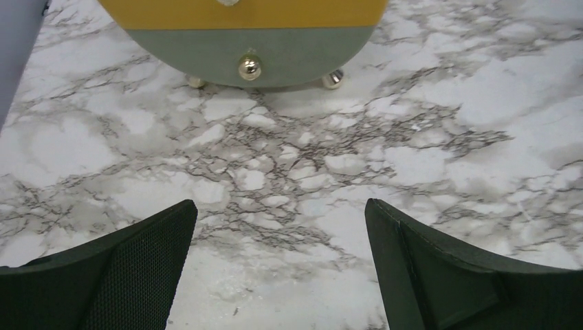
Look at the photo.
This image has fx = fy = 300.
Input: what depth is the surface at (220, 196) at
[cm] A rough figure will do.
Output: about 29 cm
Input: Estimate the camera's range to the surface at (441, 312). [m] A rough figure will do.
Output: about 0.08 m
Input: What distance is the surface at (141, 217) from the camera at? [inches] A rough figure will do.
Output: about 11 in
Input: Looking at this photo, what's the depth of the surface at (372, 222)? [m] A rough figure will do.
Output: about 0.14 m
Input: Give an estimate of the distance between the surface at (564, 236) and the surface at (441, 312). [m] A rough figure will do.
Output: about 0.25 m
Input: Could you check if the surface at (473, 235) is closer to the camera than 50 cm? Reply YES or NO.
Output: YES
